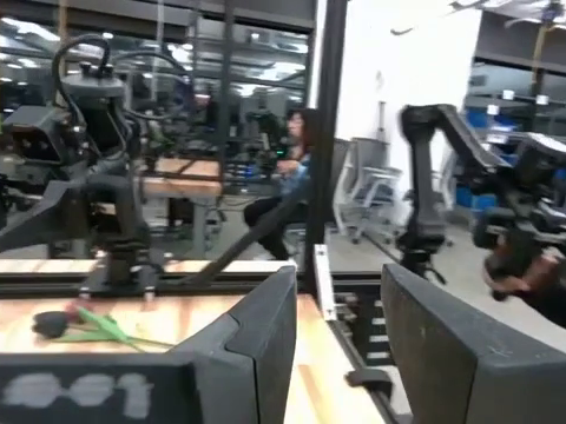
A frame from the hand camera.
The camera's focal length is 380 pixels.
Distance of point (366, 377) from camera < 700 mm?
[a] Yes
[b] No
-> [a]
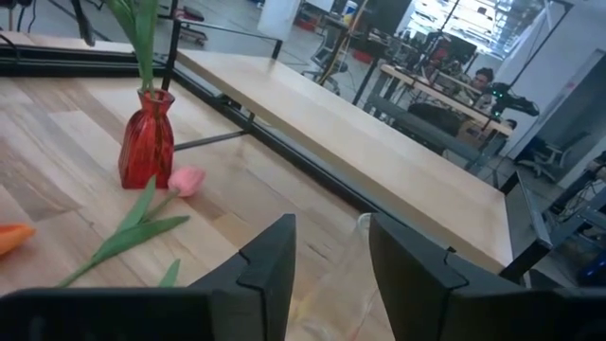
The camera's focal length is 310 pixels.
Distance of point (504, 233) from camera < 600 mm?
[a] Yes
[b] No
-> [a]
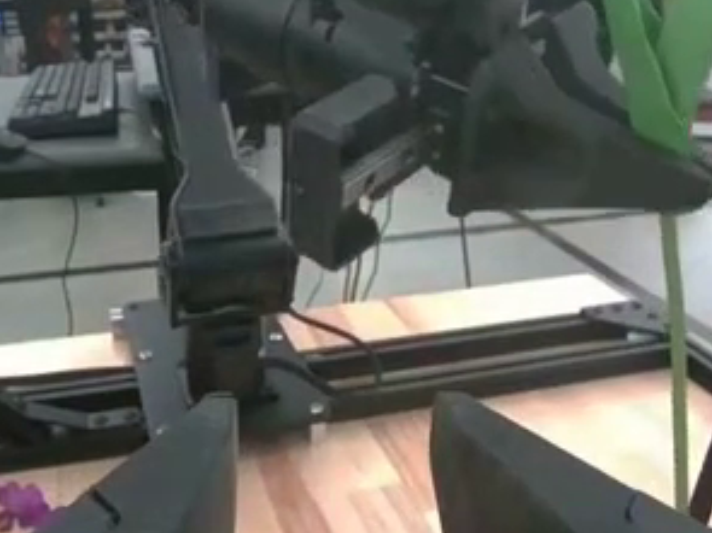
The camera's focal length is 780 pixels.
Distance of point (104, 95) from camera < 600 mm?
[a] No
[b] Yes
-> [a]
